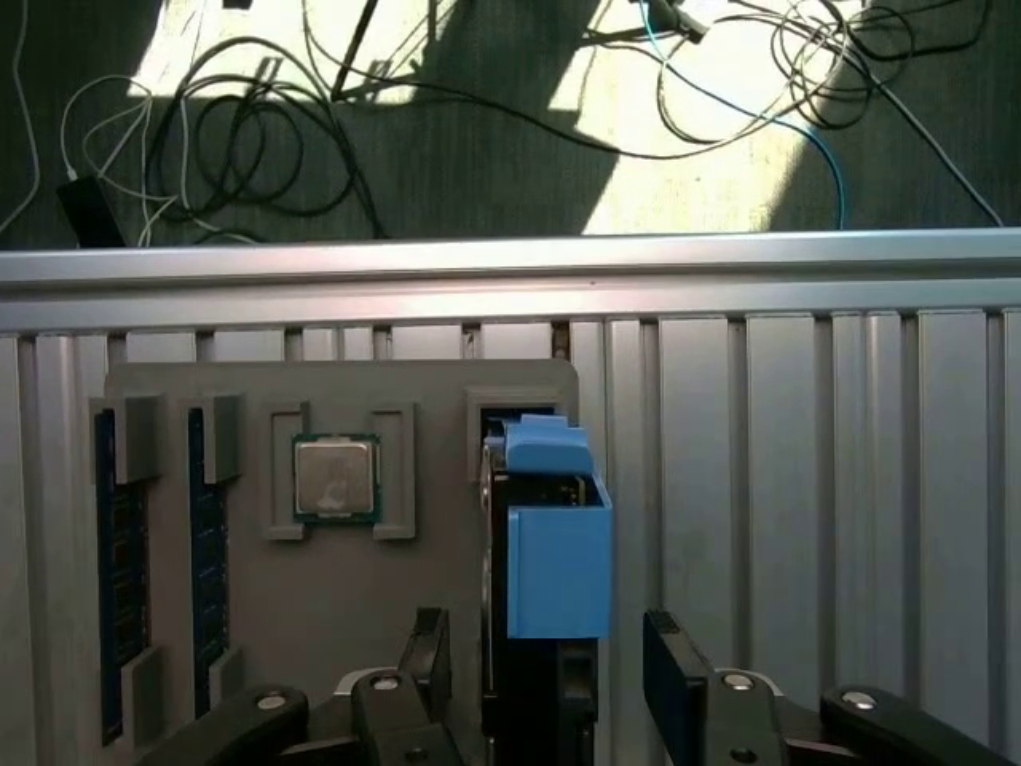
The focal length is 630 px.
The true width of the processor chip at pixel (335, 466) is 3.4 cm.
Relative to the camera, the processor chip at pixel (335, 466) sits at a depth of 26.2 cm.
